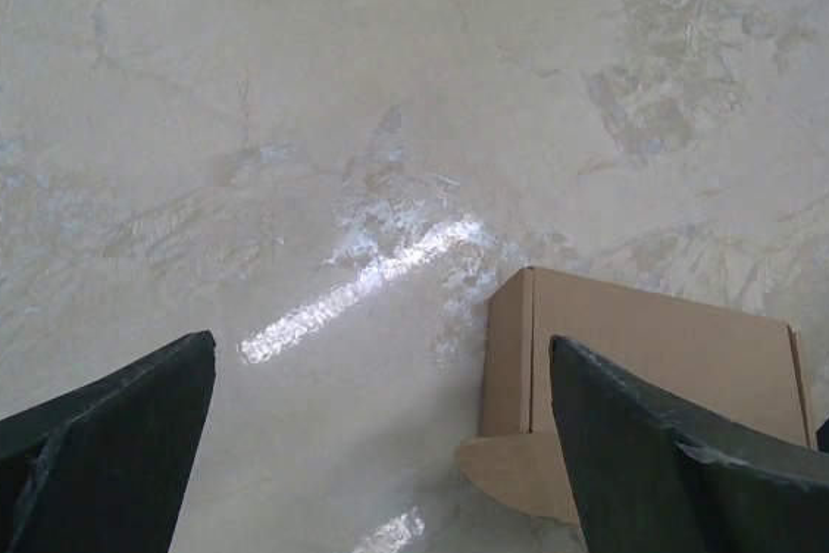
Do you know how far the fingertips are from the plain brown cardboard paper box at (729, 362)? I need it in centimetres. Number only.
25.6
